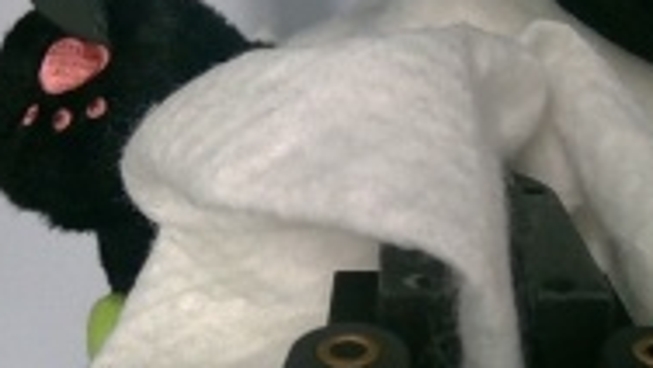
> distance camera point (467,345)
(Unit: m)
0.078 m
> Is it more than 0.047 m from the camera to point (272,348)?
yes
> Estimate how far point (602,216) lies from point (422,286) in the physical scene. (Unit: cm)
2.8 cm
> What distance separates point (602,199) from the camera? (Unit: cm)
9.2 cm
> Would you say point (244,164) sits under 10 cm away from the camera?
yes
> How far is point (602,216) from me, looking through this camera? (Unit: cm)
9.3 cm
